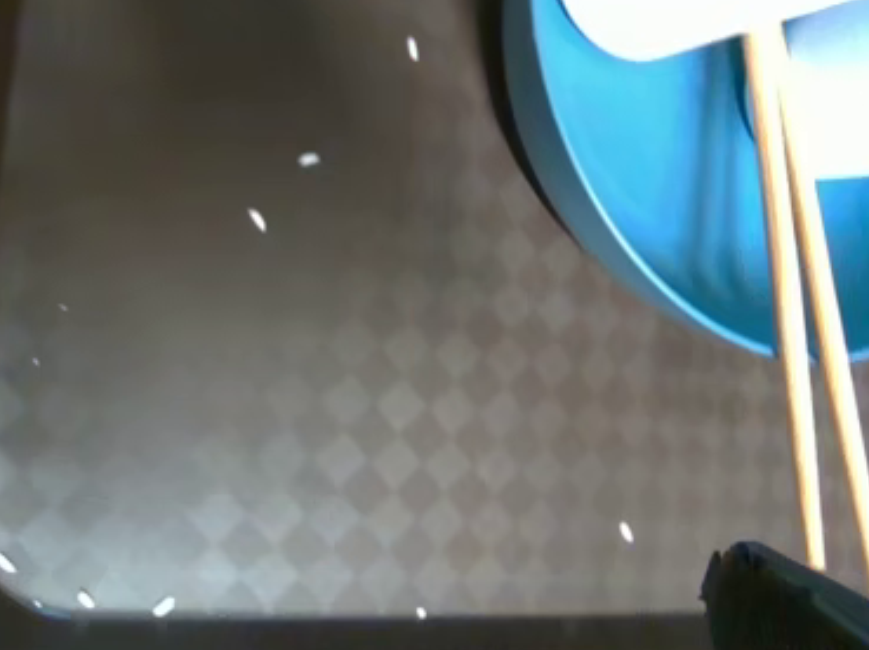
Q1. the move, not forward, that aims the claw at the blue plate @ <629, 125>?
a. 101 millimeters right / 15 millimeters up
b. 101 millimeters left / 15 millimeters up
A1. a

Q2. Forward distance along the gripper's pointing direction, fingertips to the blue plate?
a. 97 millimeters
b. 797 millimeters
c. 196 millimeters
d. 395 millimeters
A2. c

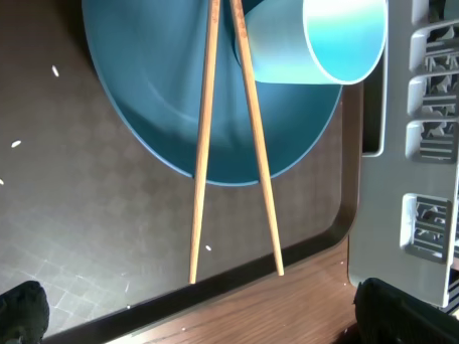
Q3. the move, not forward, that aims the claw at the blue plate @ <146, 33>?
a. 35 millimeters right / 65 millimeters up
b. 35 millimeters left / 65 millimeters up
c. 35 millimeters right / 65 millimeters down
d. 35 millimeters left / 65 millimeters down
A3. b

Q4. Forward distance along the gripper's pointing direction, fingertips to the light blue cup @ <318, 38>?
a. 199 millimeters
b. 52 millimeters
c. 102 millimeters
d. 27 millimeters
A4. a

